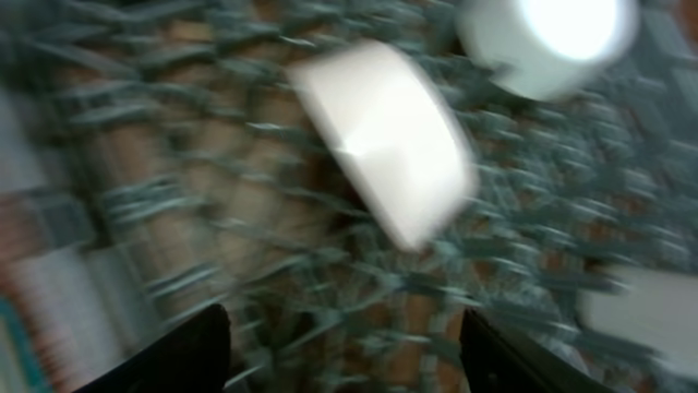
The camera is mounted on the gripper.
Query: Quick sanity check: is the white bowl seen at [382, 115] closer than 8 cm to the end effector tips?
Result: No.
